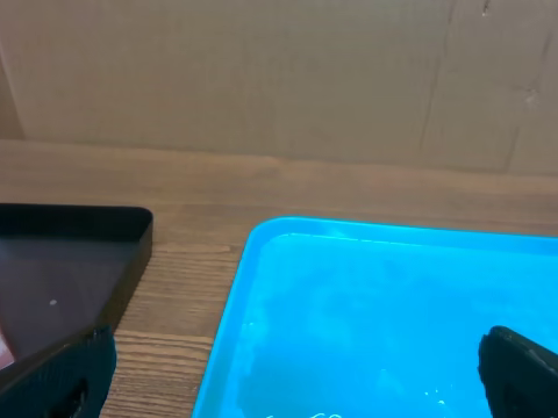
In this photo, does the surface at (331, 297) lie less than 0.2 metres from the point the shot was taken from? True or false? false
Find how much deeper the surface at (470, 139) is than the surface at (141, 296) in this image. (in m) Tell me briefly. The depth of the surface at (470, 139) exceeds that of the surface at (141, 296) by 0.243 metres.
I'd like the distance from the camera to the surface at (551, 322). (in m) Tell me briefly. The estimated depth of the surface at (551, 322) from the camera is 0.313 metres.
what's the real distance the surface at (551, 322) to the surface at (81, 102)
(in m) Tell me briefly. Between the surface at (551, 322) and the surface at (81, 102), the distance is 0.696 metres.
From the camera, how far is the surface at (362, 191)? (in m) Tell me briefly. The surface at (362, 191) appears at a camera distance of 0.526 metres.
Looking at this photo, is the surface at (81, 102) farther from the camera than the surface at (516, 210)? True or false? true
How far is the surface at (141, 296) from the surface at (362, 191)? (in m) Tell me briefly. The 3D distance between the surface at (141, 296) and the surface at (362, 191) comes to 0.320 metres.
